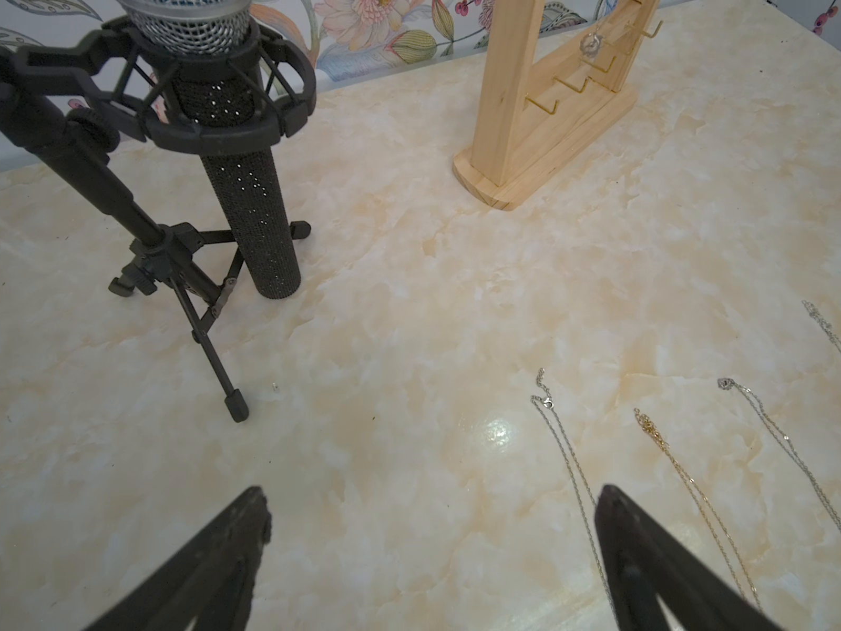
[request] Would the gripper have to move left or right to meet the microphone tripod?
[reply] left
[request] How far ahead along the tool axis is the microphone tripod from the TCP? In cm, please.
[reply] 10.1
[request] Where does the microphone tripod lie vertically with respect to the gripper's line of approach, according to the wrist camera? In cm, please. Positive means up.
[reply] 8.9
